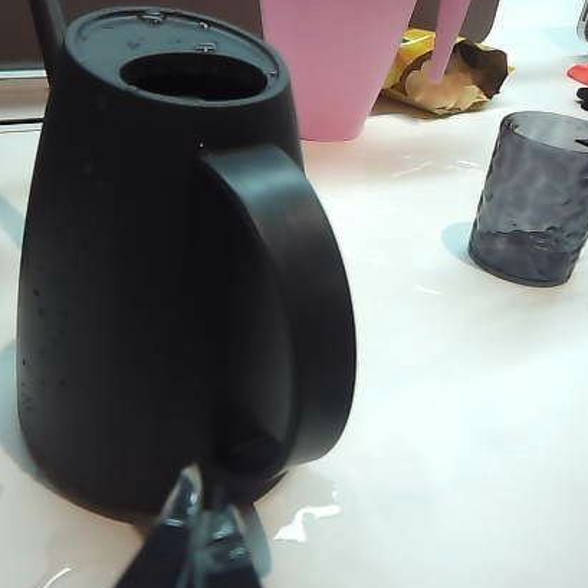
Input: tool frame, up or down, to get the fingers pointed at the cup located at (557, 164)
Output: Down.
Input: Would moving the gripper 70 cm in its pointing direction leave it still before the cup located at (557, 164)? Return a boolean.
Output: False
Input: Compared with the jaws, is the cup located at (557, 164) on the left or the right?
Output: Right.
